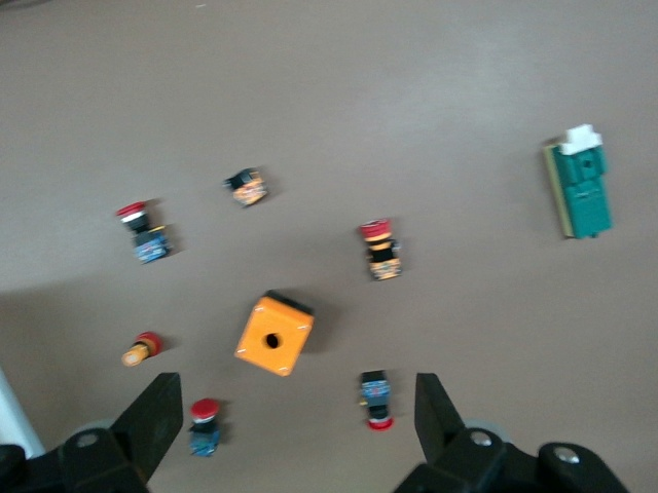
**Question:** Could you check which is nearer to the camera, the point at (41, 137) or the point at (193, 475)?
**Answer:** The point at (41, 137).

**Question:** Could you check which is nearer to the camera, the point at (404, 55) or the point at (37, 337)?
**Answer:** The point at (404, 55).

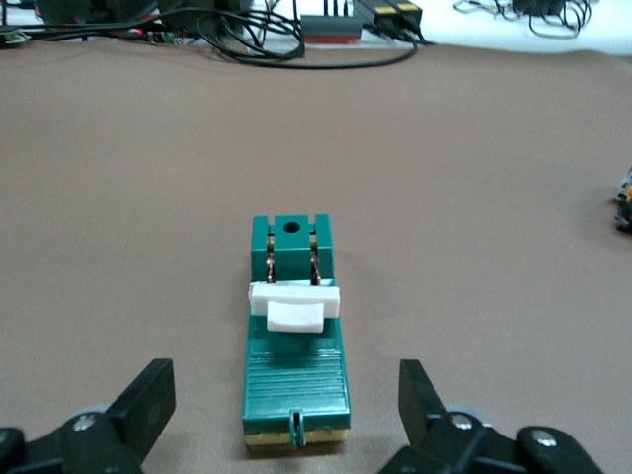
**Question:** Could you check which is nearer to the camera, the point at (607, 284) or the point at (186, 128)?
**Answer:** The point at (607, 284).

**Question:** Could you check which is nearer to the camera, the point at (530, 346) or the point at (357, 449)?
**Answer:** The point at (357, 449).

